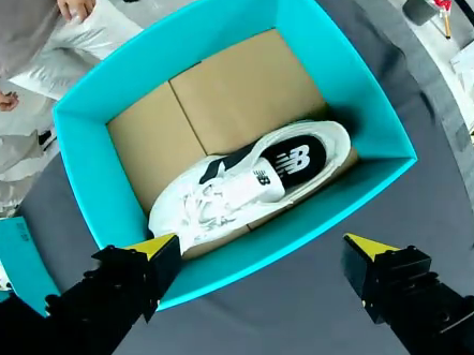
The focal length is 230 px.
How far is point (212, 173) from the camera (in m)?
0.27
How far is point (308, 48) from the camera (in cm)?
30.7
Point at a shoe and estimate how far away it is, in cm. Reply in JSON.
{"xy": [225, 192], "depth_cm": 25.4}
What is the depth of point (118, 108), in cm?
32.2
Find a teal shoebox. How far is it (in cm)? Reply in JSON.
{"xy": [265, 3], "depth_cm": 28.1}
